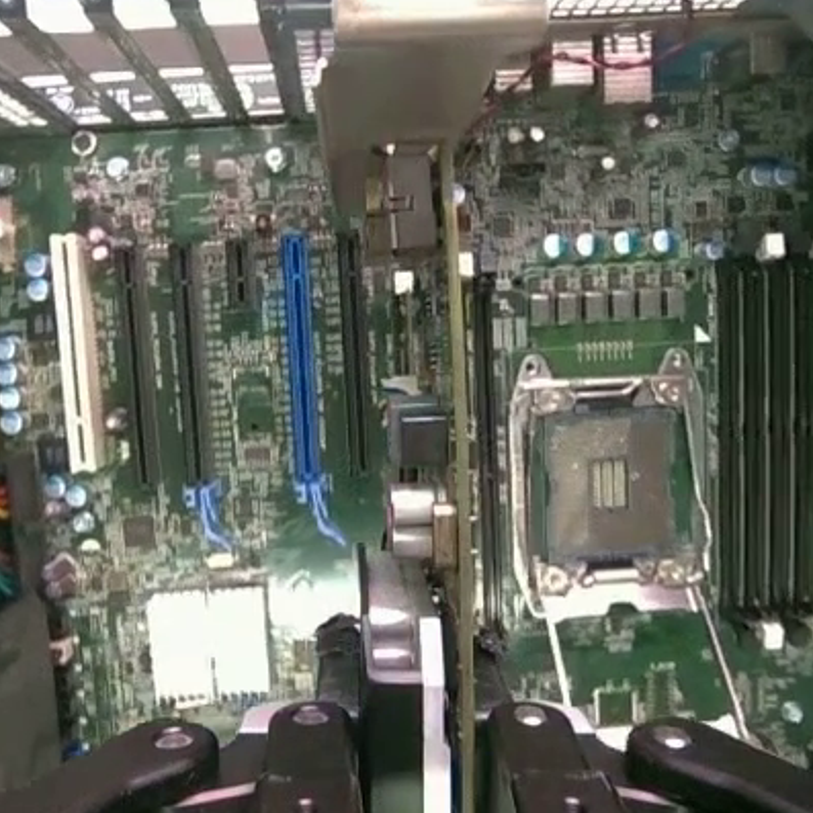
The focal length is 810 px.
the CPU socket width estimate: 7.5 centimeters.
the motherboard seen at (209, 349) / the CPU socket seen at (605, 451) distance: 15.5 centimeters.
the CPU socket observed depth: 30.9 centimeters.
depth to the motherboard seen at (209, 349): 30.3 centimeters.
